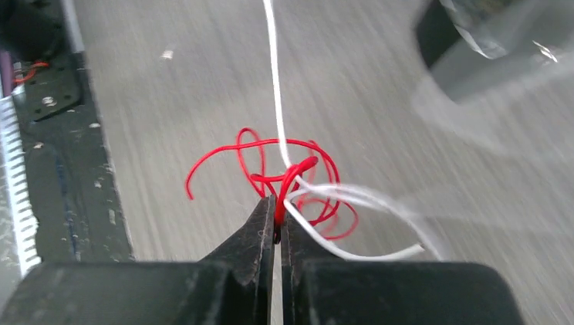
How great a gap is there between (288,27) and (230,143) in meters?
0.141

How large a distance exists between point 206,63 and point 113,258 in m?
0.227

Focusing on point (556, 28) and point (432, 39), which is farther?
point (432, 39)

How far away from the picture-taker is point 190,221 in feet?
1.081

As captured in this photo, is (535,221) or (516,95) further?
(516,95)

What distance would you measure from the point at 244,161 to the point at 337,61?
0.454ft

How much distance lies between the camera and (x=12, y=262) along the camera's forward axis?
351 millimetres

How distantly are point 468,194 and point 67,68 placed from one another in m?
0.454

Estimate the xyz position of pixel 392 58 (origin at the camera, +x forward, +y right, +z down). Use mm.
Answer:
(332, 104, -103)

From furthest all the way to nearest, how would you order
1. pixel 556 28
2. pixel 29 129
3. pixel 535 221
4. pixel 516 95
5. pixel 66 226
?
pixel 29 129 → pixel 66 226 → pixel 516 95 → pixel 535 221 → pixel 556 28

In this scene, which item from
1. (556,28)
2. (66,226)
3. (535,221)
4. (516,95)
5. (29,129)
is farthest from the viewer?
(29,129)

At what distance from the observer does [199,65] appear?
370 mm

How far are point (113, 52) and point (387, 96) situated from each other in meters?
0.320

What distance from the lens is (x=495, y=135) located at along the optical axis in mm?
297

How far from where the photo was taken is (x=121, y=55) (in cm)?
39.3

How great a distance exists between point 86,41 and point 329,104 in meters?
0.313

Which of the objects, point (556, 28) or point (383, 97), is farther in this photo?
point (383, 97)

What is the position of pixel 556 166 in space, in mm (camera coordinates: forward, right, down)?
(283, 229, 3)

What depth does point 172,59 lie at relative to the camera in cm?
37.8

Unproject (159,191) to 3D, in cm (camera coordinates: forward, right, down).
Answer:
(34.4, -13.3, 3.0)

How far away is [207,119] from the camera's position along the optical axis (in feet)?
1.158

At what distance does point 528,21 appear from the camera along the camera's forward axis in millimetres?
225

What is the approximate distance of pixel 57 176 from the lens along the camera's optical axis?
36.7cm
